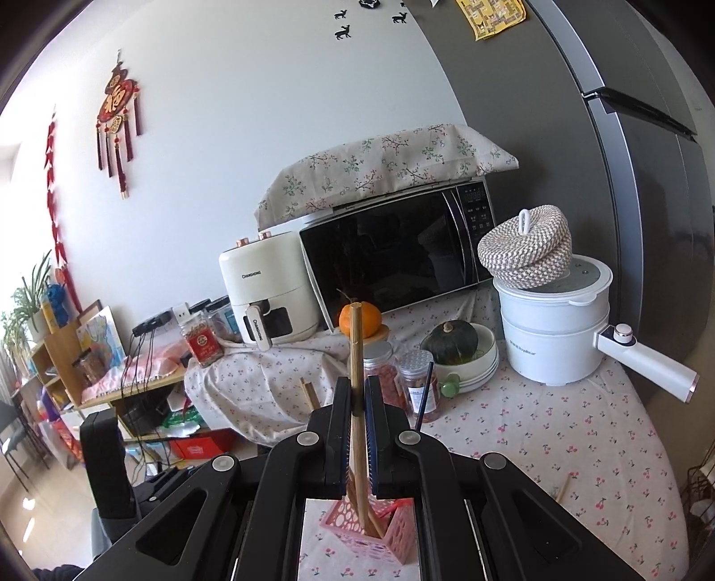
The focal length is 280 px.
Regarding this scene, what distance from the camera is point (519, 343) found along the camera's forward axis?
1.364 ft

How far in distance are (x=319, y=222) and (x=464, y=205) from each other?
13.00 inches

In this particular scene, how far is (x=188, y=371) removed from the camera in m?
0.726

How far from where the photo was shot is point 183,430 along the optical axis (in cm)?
76.0

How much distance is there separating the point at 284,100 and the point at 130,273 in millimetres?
942

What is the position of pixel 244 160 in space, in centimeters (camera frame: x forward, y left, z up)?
(78.7, 40.0, 53.5)

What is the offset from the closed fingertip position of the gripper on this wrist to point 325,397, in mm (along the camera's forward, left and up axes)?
(577, 90, -184)

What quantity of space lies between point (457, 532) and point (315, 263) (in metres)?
0.584

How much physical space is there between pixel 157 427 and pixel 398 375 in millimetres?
982

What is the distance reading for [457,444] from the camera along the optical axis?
377 millimetres

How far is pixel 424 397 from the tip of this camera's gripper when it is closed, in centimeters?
31.3

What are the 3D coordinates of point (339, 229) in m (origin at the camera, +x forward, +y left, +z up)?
(0.571, 0.043, 0.181)

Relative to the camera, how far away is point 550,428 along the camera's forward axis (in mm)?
323

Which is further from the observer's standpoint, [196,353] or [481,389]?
[196,353]

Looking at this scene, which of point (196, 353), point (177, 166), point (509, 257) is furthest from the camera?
point (177, 166)

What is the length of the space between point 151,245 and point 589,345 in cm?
135.6

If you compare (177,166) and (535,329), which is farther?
(177,166)

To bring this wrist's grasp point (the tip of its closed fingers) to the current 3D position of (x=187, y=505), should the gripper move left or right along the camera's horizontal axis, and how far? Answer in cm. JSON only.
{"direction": "left", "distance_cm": 4.5}

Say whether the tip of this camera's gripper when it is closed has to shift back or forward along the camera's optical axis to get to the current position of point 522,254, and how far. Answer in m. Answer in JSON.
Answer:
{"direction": "forward", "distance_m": 0.204}

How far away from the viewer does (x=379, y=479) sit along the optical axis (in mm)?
63

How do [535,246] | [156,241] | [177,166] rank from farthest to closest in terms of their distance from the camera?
[156,241]
[177,166]
[535,246]

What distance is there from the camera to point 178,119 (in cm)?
69.3

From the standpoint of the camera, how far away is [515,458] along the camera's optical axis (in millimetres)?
309

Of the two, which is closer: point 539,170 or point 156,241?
point 539,170

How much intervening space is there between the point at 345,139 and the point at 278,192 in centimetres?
45.5

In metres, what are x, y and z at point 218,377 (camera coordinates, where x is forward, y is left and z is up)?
(0.696, 0.402, -0.180)

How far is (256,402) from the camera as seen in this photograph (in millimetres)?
693
